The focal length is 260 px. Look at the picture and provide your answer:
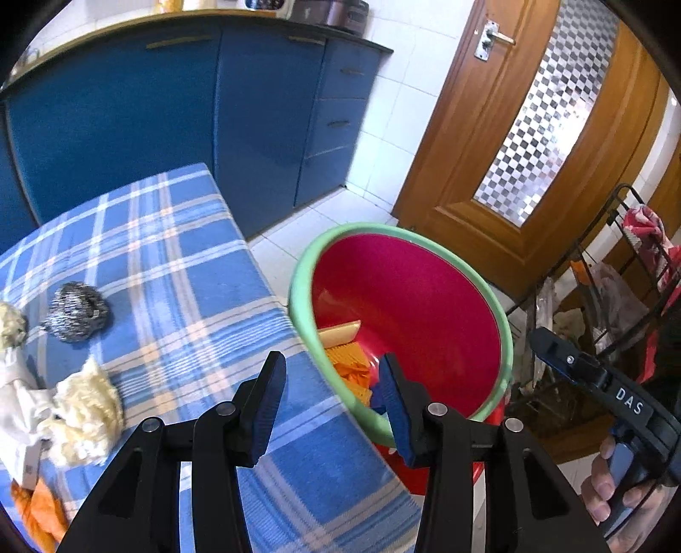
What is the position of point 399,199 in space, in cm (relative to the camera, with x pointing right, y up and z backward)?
(30.3, 42.4, -114.7)

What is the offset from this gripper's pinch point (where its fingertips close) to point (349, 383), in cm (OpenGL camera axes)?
(2.3, -10.9, -25.6)

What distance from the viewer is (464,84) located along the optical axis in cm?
61.0

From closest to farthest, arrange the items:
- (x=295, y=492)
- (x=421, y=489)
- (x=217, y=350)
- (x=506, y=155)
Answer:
(x=295, y=492) → (x=217, y=350) → (x=421, y=489) → (x=506, y=155)

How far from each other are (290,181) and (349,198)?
43.4cm

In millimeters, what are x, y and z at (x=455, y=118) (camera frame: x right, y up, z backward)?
(434, 621, -723)

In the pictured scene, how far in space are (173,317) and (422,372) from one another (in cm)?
36.5

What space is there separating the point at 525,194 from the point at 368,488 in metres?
1.102

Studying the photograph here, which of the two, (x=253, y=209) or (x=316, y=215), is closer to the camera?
(x=253, y=209)

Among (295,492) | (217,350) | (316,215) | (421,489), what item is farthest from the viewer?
(316,215)

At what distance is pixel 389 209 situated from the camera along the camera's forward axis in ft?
4.197

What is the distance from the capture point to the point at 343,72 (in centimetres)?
69.8

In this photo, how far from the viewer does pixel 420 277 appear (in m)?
0.349

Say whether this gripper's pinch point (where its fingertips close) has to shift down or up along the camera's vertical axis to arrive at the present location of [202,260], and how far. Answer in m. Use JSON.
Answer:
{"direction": "up", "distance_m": 0.060}

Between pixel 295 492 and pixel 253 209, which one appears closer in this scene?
pixel 295 492

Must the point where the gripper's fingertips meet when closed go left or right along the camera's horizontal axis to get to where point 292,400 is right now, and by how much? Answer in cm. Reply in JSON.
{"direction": "left", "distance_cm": 2.5}

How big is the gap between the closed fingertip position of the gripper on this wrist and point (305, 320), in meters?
0.064

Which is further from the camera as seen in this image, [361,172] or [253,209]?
[361,172]

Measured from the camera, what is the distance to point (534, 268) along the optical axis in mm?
925

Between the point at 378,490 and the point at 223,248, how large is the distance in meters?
0.217

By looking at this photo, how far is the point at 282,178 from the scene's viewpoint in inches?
34.28

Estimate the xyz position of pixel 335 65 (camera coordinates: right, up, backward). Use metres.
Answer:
(0.002, 0.758, -0.640)

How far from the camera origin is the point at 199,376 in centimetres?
14.3

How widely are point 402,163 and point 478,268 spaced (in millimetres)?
598

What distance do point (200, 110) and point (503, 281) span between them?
4.319ft

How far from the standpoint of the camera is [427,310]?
1.212ft

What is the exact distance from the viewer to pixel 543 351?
0.452 feet
